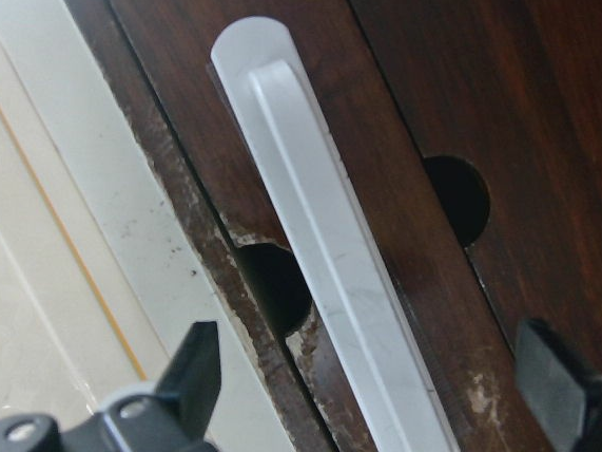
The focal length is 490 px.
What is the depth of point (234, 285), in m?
0.185
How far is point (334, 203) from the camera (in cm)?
15.9
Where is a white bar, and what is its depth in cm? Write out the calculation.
Pixel: (255, 58)
Opposite edges: (296, 256), (367, 227)
Apparent size = √((367 − 296)² + (256 − 227)²) = 77 px
Actual size ≈ 2.7 cm
Depth = focal length × actual size ÷ apparent size = 490 × 2.7 ÷ 77 = 17.2 cm
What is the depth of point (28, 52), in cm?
17.9
